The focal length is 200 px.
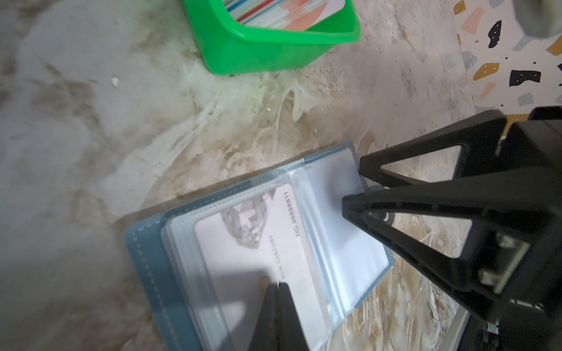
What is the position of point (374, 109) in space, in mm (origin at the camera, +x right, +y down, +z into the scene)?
(94, -67, 192)

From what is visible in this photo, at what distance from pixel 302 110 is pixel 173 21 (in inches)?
3.34

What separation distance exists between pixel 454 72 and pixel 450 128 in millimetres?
361

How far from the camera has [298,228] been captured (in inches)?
4.45

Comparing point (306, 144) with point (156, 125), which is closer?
point (156, 125)

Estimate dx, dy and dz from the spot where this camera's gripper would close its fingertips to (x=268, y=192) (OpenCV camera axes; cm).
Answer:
(-0.5, -4.5, 1.1)

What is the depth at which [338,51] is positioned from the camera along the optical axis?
17.1 cm

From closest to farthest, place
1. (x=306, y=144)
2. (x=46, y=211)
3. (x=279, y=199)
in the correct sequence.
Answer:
(x=46, y=211) < (x=279, y=199) < (x=306, y=144)

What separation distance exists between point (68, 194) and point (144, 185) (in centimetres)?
2.3

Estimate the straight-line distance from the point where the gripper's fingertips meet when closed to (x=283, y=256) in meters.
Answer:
0.017

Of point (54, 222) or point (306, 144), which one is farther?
point (306, 144)

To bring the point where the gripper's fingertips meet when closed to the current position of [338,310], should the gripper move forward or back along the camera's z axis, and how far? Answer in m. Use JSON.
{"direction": "forward", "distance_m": 0.029}

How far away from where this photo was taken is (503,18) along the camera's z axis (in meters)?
0.399

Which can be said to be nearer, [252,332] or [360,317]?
[252,332]

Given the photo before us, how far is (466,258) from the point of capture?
86 millimetres

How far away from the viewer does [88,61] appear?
0.256 ft

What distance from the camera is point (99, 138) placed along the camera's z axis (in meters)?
0.077

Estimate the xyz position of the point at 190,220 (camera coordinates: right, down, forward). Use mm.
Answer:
(-37, 15, 83)

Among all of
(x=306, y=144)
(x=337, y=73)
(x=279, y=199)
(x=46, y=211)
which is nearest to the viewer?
(x=46, y=211)

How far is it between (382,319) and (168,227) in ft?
0.569

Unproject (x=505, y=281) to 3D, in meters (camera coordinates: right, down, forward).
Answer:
(0.087, 0.035, 0.075)

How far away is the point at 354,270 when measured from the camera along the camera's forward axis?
13.7cm

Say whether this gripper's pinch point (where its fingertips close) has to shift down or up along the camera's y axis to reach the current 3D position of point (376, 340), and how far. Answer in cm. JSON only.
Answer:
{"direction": "down", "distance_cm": 6.2}

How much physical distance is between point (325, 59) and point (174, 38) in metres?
0.114

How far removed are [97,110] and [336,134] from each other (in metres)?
0.141

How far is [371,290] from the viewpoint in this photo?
0.155m

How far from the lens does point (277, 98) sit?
12.7 cm
